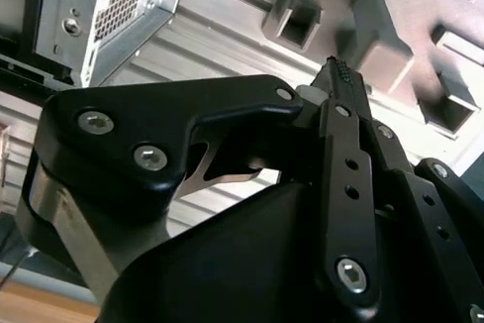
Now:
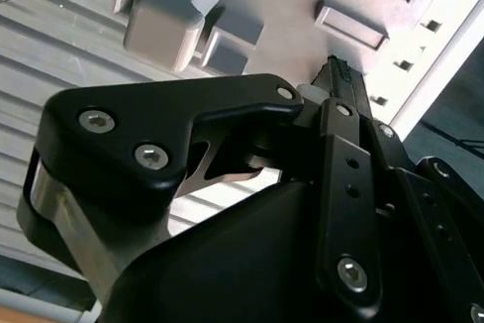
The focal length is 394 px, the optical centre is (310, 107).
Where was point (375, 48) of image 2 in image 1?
[483, 65]
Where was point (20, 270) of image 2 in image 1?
hidden
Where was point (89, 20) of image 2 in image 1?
[233, 40]
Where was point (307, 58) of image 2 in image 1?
[420, 73]
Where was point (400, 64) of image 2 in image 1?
out of view
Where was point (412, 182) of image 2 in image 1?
on the gripper
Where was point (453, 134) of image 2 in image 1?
hidden
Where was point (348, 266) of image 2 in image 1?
on the gripper
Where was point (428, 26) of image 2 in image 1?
out of view
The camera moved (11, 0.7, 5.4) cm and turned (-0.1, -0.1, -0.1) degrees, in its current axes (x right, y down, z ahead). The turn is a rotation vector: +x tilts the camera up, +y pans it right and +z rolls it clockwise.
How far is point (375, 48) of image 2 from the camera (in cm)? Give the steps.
In image 1: (483, 65)
Lens distortion: small
With the camera's turn undone = (483, 65) rotated by (0.1, 0.1, 0.1) degrees = (484, 65)
Shift in x = 484 − 375 = 109 px
Pixels from centre = 484 − 310 = 174 px
Depth = (focal length × move right − pixels from centre × move ahead) / shift = (394 × 11 − 174 × 5.4) / 109 = (4334 − 939.6) / 109 = 3394.4 / 109 = 31.1 cm
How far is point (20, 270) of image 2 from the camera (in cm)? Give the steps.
In image 1: hidden, so can't triangulate
Depth ≈ 102.1 cm
